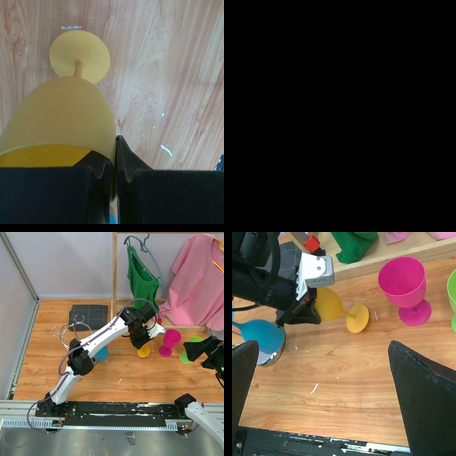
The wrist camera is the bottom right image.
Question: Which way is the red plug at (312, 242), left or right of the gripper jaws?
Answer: left

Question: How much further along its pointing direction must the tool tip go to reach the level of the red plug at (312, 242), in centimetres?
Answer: ~21.1 centimetres

